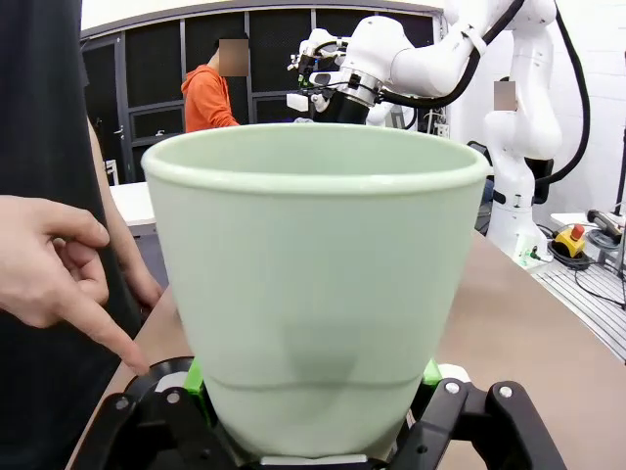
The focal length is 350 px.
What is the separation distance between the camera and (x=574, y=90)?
2280 millimetres

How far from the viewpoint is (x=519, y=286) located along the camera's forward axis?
0.483 metres

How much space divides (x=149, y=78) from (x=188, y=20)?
936mm

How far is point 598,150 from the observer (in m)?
2.150

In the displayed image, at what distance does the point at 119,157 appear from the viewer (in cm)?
432.7

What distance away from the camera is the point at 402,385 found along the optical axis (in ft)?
0.275

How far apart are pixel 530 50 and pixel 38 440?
1116 mm

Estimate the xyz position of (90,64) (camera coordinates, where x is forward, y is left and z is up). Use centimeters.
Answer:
(372.8, 302.0, 240.6)

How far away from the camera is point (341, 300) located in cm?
6.3

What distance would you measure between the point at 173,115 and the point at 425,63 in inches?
176.14

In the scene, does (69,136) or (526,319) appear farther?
(526,319)

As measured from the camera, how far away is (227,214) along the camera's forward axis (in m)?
0.057

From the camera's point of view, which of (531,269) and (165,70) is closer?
(531,269)

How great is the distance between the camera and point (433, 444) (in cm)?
7.3

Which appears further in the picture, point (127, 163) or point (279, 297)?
point (127, 163)

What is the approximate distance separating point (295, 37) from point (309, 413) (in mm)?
4793

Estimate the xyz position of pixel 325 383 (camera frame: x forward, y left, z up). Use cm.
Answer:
(7.4, -0.3, -3.1)

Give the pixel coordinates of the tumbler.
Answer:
(315,284)
